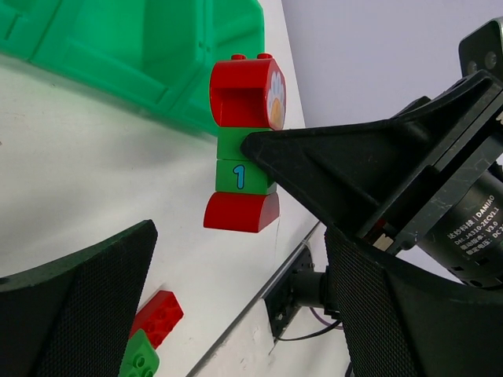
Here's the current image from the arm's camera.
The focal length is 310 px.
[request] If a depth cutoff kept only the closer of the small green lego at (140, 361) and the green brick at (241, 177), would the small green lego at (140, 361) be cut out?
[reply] yes
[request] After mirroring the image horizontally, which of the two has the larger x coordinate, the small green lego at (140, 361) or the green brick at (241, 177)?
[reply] the small green lego
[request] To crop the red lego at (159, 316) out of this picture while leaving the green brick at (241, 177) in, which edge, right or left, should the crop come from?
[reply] left
